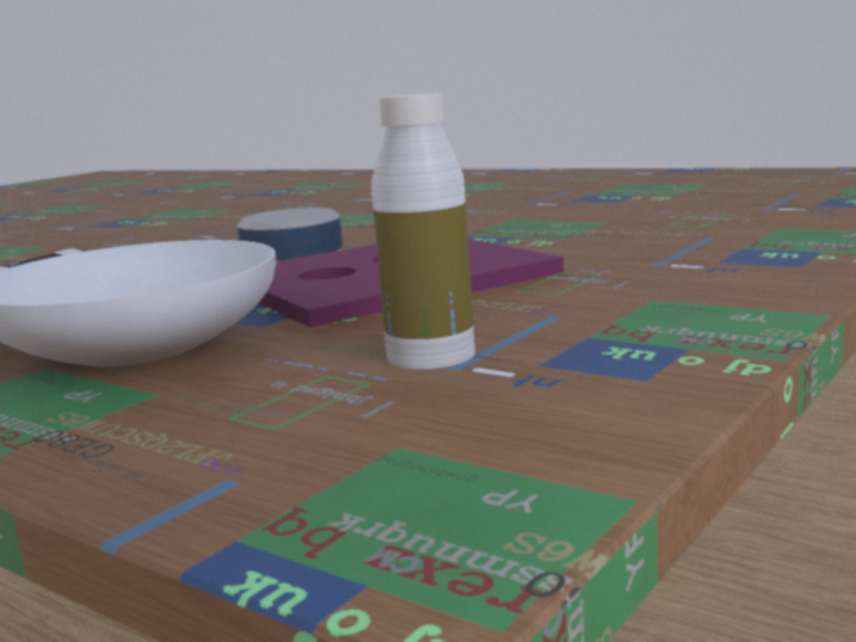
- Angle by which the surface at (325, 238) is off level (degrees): 90
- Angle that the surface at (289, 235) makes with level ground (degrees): 90
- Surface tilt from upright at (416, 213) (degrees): 1
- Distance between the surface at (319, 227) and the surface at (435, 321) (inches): 12
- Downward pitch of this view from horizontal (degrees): 15
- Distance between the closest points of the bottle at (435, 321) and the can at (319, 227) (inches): 11
